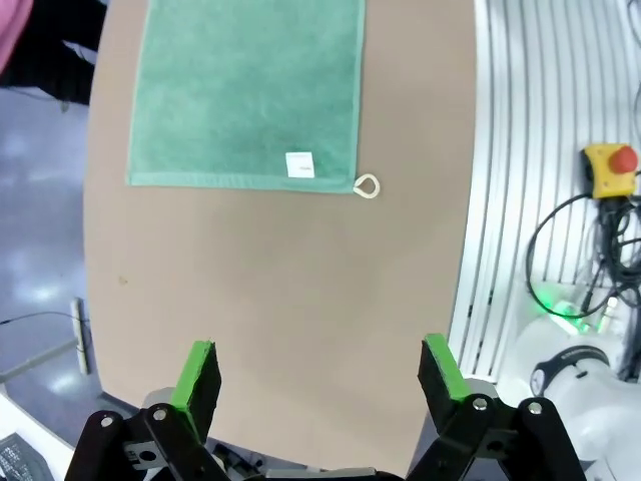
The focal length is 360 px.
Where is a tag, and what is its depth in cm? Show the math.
Position in the image: (300, 165)
Edge pixels: (286, 165), (312, 165)
Size in the image = 312 − 286 = 26 px
Real size ≈ 3.3 cm
Depth = focal length × real size ÷ size in the image = 360 × 3.3 ÷ 26 = 45.7 cm
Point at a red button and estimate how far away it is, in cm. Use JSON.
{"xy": [626, 158], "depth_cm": 36.2}
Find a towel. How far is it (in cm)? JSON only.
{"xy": [249, 85], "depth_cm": 43.4}
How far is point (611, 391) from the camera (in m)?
0.293
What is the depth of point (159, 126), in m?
0.476
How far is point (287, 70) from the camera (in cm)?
42.0
